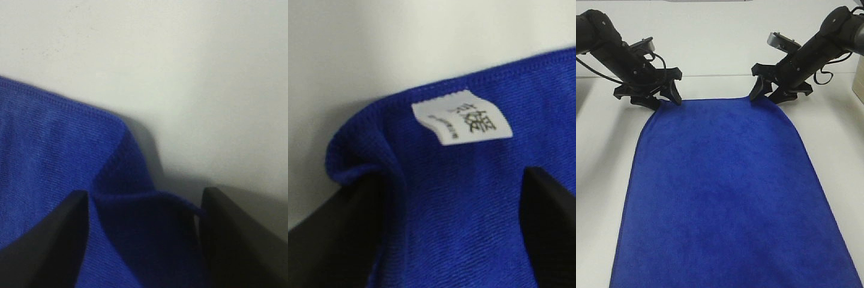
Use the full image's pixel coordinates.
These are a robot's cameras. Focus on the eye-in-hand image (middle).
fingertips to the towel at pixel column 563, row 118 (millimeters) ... 71
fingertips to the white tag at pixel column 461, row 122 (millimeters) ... 28
